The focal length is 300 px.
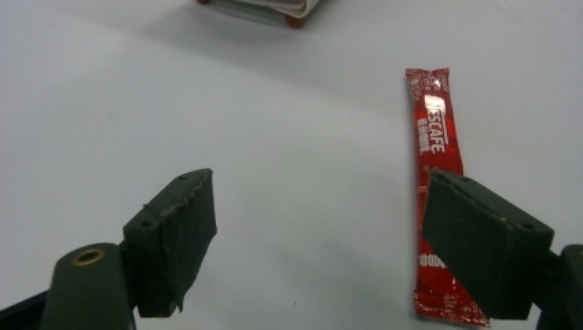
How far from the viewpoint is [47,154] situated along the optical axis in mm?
169

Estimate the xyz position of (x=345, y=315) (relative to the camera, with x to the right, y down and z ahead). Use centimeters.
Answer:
(2.2, 6.2, 12.2)

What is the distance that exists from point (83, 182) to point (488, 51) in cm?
28.7

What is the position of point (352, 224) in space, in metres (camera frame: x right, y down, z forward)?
(0.030, 0.029, 0.144)

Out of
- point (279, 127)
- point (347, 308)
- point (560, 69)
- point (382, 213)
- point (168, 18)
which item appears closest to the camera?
point (347, 308)

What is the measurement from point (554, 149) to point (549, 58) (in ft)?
0.31

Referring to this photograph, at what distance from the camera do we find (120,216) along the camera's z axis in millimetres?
148

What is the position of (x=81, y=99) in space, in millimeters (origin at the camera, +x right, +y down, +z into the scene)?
(-138, -43, 196)

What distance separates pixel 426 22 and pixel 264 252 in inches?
9.17

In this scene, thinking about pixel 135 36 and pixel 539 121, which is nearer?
pixel 539 121

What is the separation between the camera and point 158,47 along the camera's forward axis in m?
0.23

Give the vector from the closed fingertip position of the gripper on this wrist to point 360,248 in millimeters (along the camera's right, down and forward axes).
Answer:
(23, 32, 26)

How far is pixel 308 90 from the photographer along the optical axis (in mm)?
200

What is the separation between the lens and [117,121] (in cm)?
18.4

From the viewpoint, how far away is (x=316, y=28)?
0.803 ft

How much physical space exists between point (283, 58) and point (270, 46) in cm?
1.9

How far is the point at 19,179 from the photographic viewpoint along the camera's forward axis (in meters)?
0.16

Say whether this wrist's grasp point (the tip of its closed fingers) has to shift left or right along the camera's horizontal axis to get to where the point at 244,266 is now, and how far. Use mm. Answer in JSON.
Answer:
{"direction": "left", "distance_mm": 30}

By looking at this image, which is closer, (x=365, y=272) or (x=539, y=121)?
(x=365, y=272)

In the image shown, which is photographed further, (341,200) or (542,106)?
(542,106)

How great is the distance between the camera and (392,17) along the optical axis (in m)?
0.26

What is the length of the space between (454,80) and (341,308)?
0.564ft

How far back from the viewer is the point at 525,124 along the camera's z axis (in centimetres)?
18.2

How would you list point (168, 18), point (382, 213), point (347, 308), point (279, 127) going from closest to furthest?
1. point (347, 308)
2. point (382, 213)
3. point (279, 127)
4. point (168, 18)

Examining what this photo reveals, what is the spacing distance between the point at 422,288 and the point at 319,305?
0.04 meters

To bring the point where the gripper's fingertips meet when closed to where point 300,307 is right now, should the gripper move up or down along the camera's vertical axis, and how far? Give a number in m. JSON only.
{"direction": "down", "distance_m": 0.053}

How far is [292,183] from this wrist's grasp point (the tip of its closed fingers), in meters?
0.05
